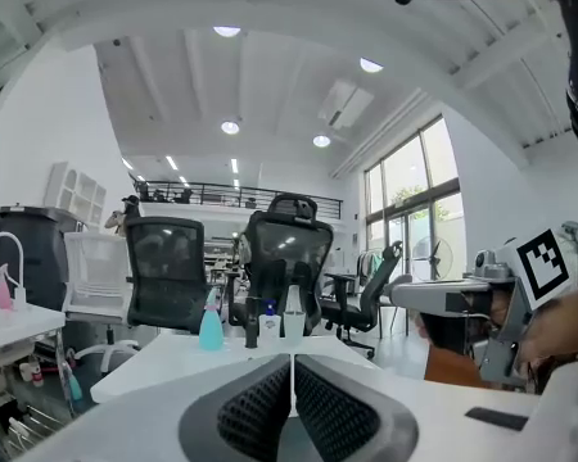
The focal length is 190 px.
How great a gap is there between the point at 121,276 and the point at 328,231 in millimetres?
1309

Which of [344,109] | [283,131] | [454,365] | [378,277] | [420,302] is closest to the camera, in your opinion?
[420,302]

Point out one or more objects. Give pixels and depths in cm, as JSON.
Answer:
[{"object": "spray bottle", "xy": [211, 325], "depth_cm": 56.7}]

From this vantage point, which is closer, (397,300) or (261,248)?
(397,300)

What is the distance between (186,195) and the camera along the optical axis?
5877mm

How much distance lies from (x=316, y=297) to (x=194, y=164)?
623.9 centimetres

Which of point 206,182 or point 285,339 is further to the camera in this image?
point 206,182

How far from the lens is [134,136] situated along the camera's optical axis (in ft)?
15.478

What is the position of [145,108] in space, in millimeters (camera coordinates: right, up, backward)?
(-3771, 3412, -4173)

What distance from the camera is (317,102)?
4766 millimetres

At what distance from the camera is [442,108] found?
125.55 inches

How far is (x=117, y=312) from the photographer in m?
0.846

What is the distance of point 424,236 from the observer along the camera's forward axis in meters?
4.053

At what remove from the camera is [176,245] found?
926 millimetres

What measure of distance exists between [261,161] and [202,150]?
6.100ft

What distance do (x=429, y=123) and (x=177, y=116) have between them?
6.484 m

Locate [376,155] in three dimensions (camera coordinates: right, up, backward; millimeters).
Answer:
(2775, 2465, -5808)

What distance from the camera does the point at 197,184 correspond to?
5970 millimetres
